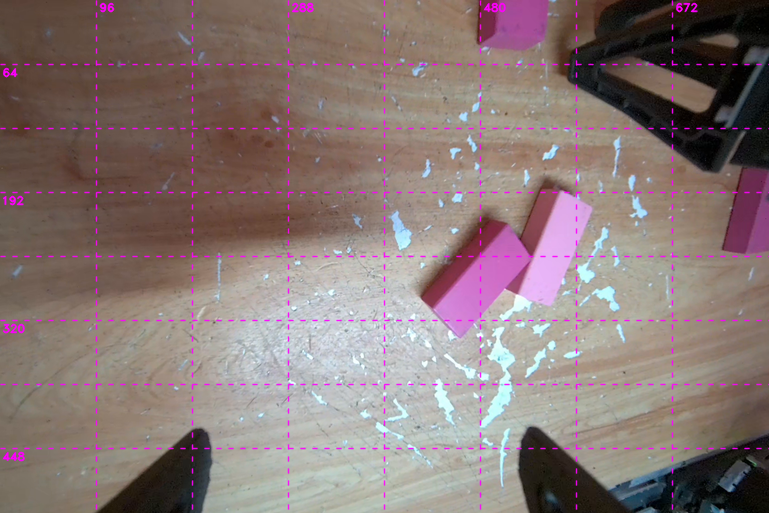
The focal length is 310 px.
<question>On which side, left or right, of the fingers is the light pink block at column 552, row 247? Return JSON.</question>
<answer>{"result": "right"}</answer>
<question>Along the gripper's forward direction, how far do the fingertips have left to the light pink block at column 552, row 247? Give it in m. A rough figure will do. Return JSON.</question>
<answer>{"result_m": 0.10}</answer>
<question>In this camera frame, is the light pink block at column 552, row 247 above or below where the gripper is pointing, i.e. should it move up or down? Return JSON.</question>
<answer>{"result": "up"}</answer>
